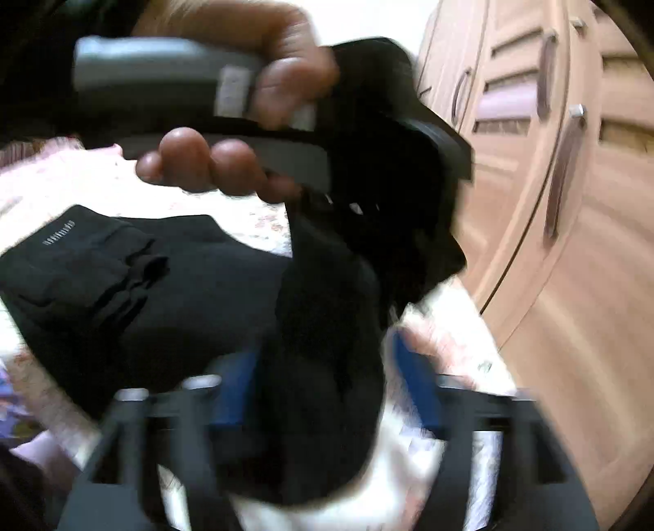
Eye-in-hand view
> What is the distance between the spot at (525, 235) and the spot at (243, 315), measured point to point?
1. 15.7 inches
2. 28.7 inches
1.
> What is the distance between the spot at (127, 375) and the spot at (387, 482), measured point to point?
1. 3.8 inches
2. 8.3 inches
2.
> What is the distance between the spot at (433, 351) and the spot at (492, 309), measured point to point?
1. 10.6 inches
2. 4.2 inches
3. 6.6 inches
3.
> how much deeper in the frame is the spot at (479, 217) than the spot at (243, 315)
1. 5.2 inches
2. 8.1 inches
2.
